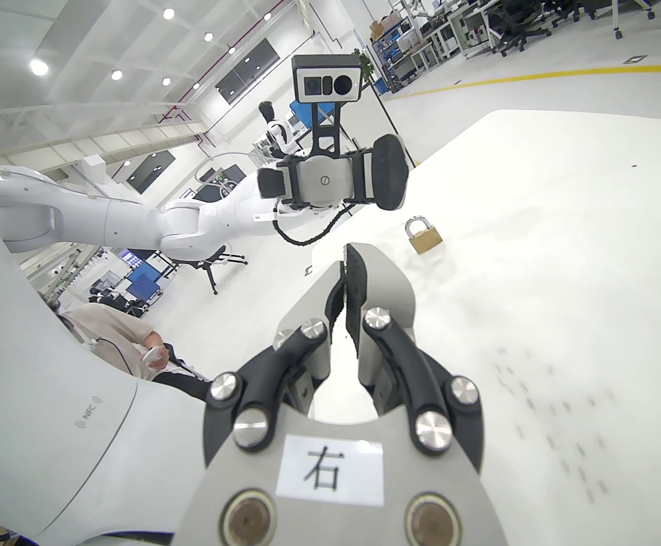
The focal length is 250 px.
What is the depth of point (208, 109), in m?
5.601
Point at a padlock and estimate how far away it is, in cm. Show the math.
Pixel: (425, 239)
Edges: (409, 240), (432, 226)
Apparent span = √((432 − 409)² + (240 − 226)²) = 27 px
Physical span ≈ 4.0 cm
Distance = focal length × physical span ÷ apparent span = 250 × 4.0 ÷ 27 = 37.0 cm
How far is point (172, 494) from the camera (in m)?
0.253
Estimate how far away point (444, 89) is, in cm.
390.9
